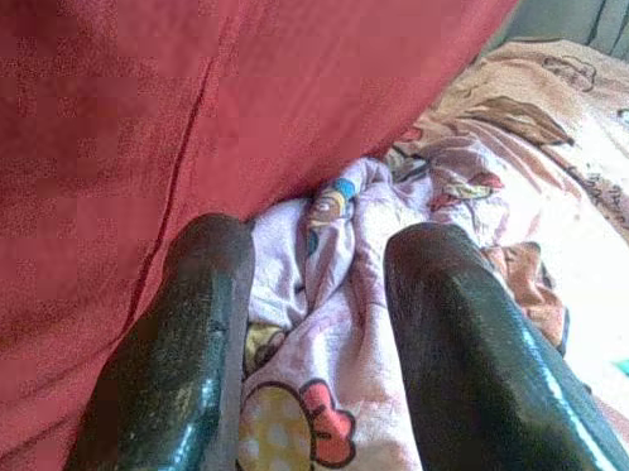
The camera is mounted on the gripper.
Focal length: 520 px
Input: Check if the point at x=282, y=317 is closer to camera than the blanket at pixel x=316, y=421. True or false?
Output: False
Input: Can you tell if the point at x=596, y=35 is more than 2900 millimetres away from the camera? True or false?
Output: False
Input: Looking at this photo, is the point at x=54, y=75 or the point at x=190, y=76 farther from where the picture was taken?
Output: The point at x=190, y=76
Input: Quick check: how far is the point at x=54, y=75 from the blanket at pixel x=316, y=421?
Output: 287 millimetres
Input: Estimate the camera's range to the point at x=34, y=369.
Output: 199 millimetres
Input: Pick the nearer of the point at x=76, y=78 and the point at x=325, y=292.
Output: The point at x=76, y=78
